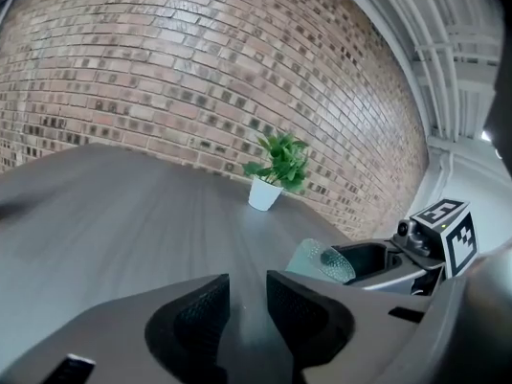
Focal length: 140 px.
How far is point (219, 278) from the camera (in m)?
0.098
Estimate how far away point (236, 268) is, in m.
0.219
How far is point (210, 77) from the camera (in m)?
0.494
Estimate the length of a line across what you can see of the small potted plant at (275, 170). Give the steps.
Real size ≈ 20.2 cm
Edge pixels: (275, 136), (275, 199)
Size in the image = 199 − 136 = 63 px
